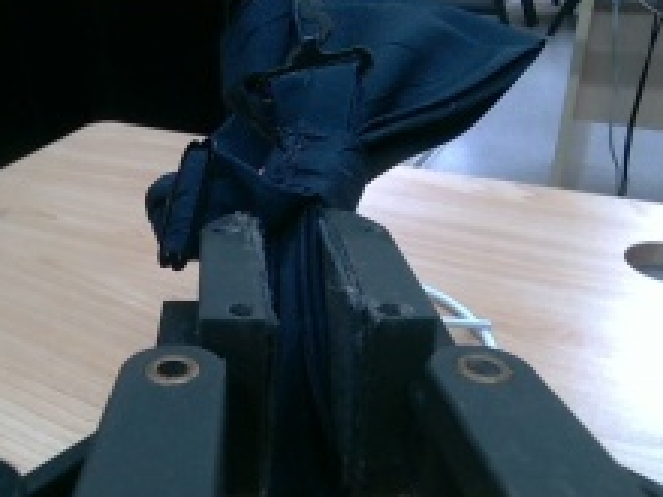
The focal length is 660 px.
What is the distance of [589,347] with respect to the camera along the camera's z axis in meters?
0.372

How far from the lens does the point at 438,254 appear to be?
452mm

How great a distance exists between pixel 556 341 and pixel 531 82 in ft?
8.376

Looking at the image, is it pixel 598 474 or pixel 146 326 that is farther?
pixel 146 326

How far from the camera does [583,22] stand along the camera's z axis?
55.28 inches

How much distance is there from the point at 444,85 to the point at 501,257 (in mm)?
349

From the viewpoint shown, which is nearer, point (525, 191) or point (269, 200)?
point (269, 200)

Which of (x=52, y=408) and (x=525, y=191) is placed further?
(x=525, y=191)

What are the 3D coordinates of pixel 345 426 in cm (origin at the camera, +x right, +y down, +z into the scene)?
(0.1, 2.1, 8.0)

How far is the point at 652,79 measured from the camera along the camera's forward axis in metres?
1.413

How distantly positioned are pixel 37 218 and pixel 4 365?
7.11 inches

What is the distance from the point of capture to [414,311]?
0.074 metres

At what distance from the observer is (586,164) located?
1.589m

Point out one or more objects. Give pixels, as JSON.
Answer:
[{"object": "dark navy bow tie", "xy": [354, 85]}]

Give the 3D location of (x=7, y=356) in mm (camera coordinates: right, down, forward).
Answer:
(-188, 63, 358)

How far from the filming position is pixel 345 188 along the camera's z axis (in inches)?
4.00

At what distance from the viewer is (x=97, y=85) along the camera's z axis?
58.23 inches

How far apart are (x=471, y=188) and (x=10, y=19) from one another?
1133 mm
